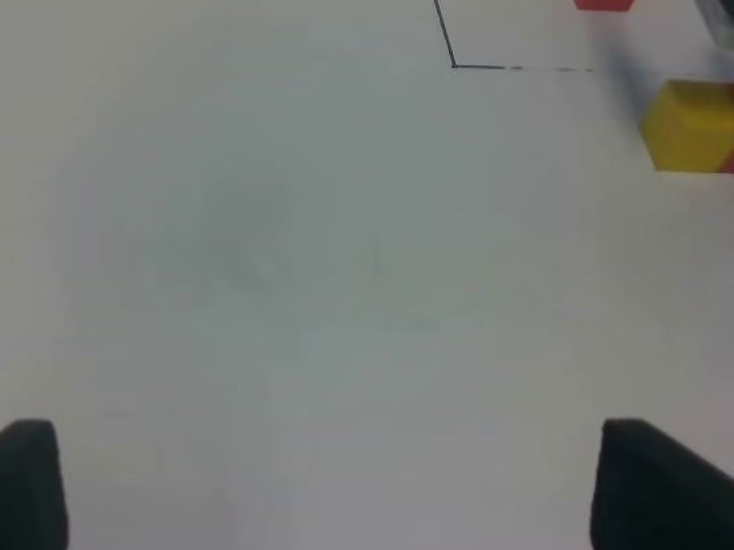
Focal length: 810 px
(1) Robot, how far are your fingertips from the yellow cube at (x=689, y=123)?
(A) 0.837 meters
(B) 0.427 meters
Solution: (B) 0.427 meters
